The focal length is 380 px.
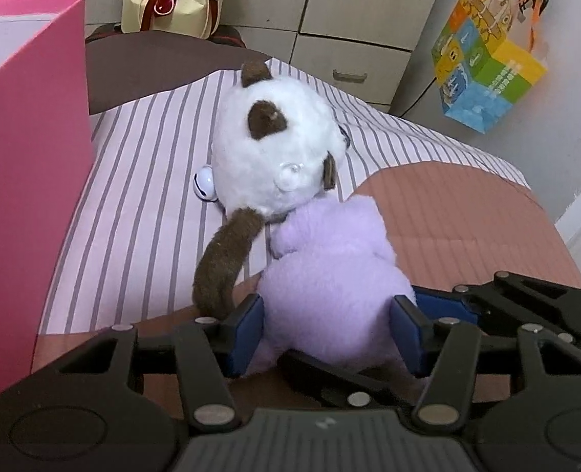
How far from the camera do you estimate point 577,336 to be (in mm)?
120

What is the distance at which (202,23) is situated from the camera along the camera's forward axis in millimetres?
597

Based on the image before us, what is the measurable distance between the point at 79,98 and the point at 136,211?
0.238 feet

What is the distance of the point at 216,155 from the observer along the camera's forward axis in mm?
195

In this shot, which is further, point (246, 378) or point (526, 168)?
point (526, 168)

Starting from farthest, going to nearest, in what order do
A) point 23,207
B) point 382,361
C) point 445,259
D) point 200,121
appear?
point 200,121 > point 445,259 > point 382,361 > point 23,207

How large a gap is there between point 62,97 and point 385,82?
1021 millimetres

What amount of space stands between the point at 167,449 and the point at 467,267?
0.234 metres

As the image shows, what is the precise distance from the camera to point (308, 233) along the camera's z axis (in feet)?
0.602

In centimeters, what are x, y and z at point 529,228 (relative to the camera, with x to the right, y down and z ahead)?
(21.1, -0.5, 29.2)

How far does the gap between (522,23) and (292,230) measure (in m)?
0.671

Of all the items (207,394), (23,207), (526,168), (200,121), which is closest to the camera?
(207,394)

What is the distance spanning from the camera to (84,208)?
0.200 m

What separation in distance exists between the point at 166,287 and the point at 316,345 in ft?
0.268

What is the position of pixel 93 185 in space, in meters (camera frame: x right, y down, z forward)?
(-0.122, -0.030, 0.212)

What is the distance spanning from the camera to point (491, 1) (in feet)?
1.822

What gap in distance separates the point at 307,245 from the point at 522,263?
0.189 m

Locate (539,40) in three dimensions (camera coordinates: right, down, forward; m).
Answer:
(0.464, -0.367, 0.535)

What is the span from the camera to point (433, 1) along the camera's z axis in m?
0.823

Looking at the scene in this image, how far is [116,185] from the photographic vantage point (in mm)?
216

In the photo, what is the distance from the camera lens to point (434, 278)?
225 millimetres

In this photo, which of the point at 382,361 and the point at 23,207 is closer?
the point at 23,207

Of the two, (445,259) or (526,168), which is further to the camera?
(526,168)
